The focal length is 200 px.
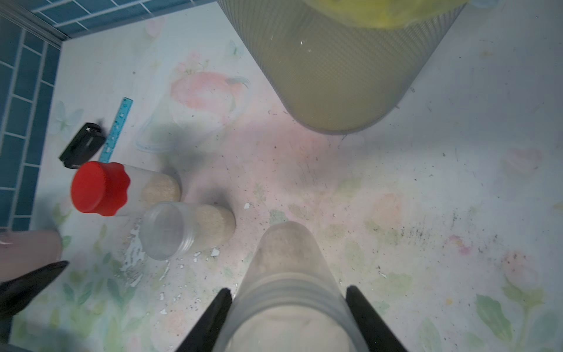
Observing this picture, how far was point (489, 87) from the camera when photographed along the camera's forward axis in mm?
279

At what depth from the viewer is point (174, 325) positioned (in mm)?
345

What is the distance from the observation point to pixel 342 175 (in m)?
0.310

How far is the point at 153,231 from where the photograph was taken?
0.773 feet

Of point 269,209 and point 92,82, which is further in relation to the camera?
point 92,82

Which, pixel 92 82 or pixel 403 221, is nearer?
pixel 403 221

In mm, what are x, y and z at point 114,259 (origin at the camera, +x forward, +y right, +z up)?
(396, -341, -144)

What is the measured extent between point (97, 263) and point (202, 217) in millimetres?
333

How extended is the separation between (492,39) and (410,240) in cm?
29.8

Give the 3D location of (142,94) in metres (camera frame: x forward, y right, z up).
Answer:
(0.440, -0.315, 0.183)

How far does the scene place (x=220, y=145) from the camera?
0.372m

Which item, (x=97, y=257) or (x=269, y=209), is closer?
(x=269, y=209)

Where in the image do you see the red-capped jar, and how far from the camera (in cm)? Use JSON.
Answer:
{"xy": [100, 188], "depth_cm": 25.6}

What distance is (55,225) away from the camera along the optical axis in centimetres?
45.1

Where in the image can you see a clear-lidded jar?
(182,228)

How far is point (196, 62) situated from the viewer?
415 millimetres

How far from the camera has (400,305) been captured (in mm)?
270

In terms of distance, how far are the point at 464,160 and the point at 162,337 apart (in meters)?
0.549

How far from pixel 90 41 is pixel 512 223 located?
3.028 feet
